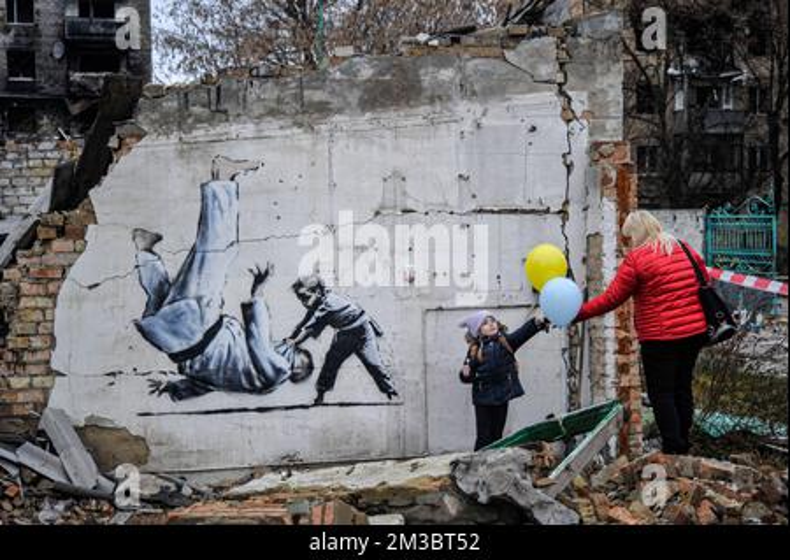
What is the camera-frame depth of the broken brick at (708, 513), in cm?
553.1
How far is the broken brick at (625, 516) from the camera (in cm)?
559.0
